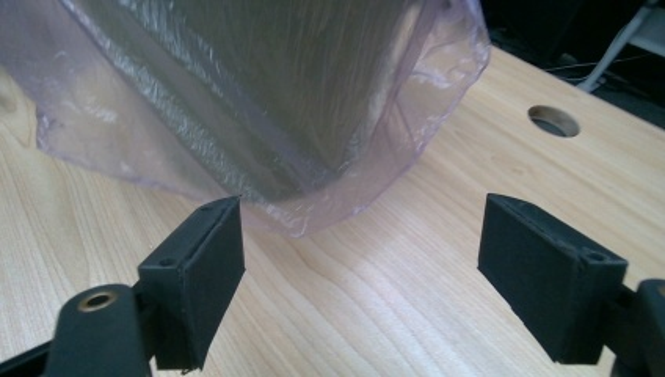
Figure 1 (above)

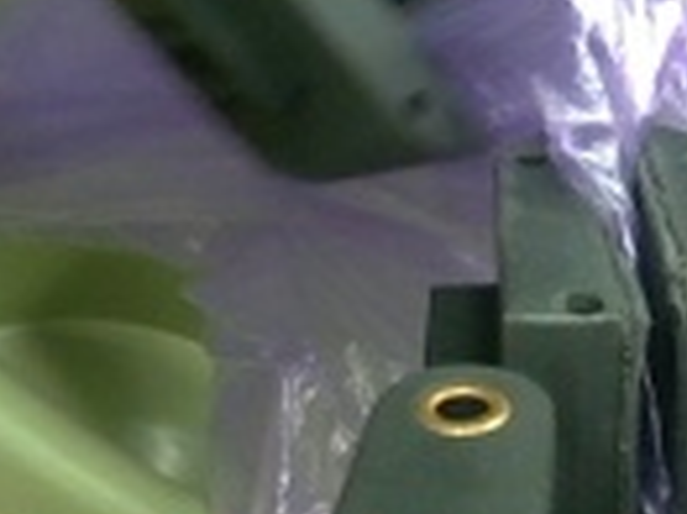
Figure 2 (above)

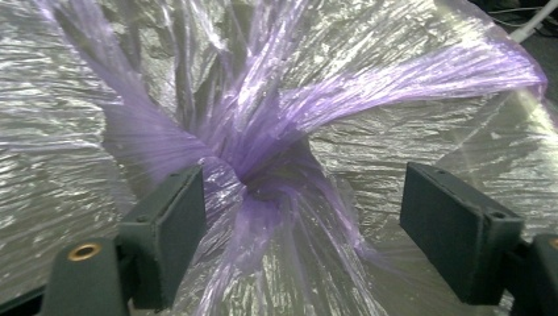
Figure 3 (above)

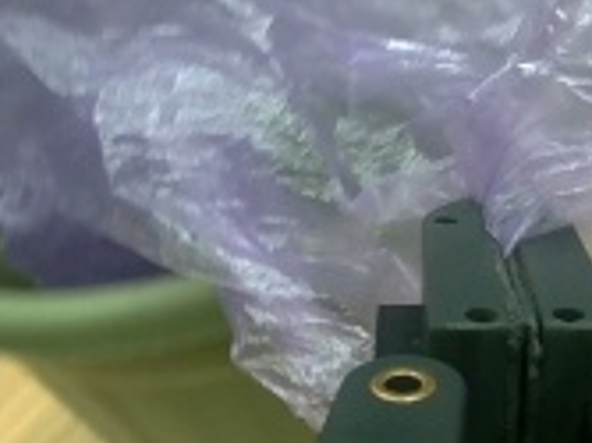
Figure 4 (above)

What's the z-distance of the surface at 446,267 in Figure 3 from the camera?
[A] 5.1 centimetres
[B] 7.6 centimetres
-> B
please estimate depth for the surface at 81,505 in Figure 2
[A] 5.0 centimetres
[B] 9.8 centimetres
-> B
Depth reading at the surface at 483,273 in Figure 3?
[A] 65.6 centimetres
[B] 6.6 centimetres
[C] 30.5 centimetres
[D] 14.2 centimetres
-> B
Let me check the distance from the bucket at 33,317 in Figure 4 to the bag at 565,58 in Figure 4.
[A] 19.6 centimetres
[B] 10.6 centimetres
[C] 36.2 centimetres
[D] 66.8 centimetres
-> B
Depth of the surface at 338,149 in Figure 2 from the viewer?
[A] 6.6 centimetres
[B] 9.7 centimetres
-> B
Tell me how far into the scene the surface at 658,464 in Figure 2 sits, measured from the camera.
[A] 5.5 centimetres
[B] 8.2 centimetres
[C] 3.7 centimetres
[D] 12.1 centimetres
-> B
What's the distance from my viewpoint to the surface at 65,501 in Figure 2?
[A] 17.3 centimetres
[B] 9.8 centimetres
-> B
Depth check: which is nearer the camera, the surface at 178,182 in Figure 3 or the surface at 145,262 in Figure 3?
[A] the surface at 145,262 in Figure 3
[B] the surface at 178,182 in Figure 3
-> A
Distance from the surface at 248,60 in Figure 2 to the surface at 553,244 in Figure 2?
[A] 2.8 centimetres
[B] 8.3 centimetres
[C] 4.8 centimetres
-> A
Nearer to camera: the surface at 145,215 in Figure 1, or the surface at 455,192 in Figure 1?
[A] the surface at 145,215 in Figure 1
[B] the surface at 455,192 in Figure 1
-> A
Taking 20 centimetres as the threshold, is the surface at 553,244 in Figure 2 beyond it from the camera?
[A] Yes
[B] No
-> B
